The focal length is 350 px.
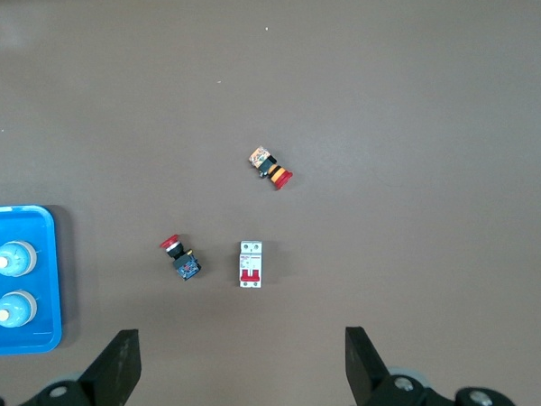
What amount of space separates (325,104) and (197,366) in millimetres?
535

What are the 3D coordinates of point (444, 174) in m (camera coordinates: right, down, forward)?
(0.315, -0.052, 0.636)

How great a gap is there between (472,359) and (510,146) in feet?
1.307

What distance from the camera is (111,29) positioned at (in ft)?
2.036

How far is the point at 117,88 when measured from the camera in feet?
2.046

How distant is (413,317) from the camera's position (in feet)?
2.107

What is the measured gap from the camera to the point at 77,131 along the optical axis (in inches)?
24.58

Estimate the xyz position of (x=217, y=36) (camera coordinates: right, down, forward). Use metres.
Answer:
(-0.094, -0.298, 0.623)

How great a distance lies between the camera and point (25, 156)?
0.624 metres

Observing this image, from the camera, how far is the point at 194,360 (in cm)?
63.9

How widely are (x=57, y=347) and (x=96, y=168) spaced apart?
343 millimetres

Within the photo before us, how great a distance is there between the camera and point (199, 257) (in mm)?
633

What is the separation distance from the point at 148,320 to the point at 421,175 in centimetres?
56.6

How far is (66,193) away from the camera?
62.7cm

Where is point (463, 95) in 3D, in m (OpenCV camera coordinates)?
(0.349, -0.195, 0.632)

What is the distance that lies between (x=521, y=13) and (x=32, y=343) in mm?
1055

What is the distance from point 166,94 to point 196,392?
552 millimetres

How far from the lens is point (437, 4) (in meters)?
0.627
